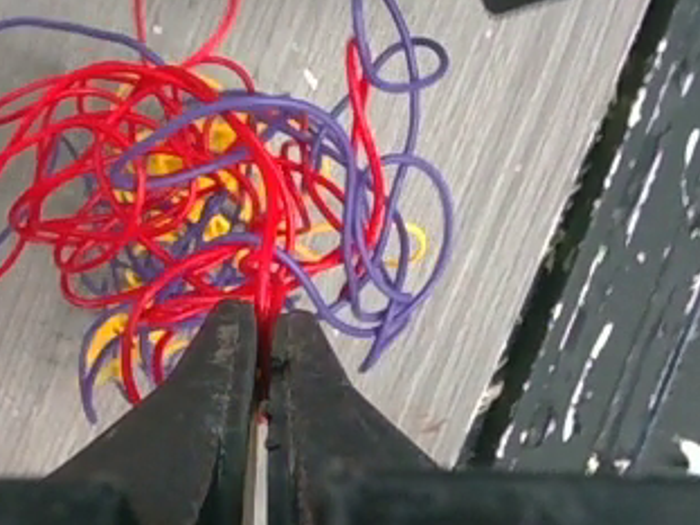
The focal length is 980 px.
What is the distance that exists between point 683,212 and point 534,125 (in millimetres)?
77

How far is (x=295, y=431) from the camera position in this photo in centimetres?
9.4

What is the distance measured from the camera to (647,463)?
0.420m

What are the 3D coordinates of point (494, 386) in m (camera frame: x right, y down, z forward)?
(0.058, 0.050, 0.408)

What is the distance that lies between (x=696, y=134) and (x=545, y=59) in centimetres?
7.5

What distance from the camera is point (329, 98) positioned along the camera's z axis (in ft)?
1.161

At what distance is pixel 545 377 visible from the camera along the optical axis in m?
0.402

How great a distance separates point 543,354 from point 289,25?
16.6 cm

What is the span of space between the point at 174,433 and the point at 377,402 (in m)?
0.293

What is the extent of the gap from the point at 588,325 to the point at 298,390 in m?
0.316

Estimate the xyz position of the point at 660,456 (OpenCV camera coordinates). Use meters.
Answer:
(0.128, 0.080, 0.422)

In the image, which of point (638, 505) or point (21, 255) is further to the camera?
point (21, 255)

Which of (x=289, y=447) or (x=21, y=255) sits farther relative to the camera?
(x=21, y=255)

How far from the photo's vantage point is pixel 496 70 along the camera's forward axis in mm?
373

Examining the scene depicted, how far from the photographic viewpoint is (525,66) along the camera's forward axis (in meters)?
0.376

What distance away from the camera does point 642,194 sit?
0.402 metres

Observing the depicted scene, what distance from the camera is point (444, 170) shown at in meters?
0.374

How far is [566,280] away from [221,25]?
0.562ft

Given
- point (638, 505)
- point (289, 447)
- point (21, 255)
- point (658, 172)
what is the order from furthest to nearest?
point (658, 172) → point (21, 255) → point (289, 447) → point (638, 505)

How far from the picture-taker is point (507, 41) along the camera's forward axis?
372 millimetres

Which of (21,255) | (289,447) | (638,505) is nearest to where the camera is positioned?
(638,505)

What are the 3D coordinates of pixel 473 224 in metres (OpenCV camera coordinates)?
(0.047, -0.015, 0.381)
